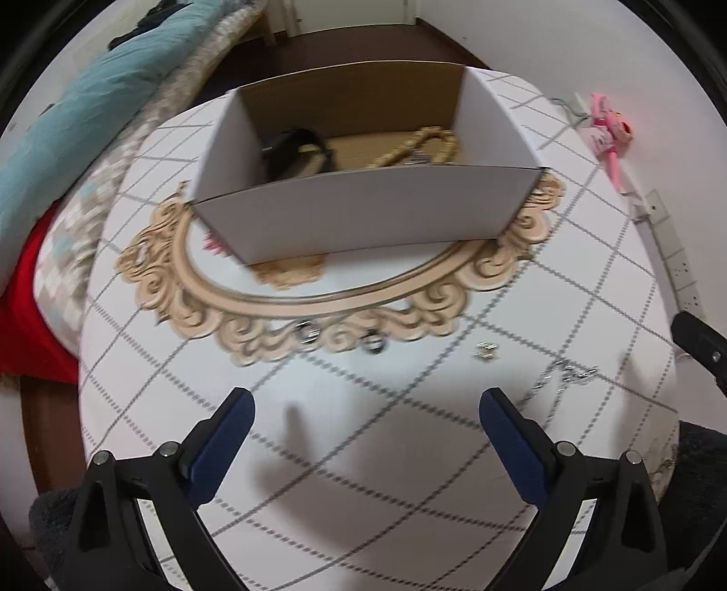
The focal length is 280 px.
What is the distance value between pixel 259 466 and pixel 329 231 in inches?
5.51

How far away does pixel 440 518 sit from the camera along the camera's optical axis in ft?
0.400

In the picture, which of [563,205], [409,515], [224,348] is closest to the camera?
[409,515]

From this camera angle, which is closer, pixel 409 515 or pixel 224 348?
pixel 409 515

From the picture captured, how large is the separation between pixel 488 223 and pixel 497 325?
0.061 m

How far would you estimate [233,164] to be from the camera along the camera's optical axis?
0.480 feet

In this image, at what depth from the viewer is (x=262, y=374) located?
15.1 cm

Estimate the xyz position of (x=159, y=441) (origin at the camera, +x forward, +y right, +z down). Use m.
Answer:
(0.138, -0.143, 0.092)

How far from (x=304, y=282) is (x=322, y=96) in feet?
0.459

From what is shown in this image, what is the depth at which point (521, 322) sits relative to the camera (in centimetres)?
15.2

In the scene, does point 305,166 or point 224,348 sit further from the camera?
point 305,166

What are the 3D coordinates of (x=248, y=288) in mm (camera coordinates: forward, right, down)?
(167, -74, -13)

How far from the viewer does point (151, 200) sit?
0.660 ft

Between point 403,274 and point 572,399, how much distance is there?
13.9 centimetres

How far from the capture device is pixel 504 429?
0.278ft

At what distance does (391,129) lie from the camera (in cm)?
19.7

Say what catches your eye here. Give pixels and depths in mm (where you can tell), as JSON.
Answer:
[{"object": "open white box", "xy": [364, 218], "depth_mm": 139}, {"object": "silver chain", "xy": [566, 379]}, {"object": "bead bracelet", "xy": [423, 146]}, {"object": "black bracelet", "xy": [296, 148]}]

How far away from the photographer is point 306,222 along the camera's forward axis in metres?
0.136
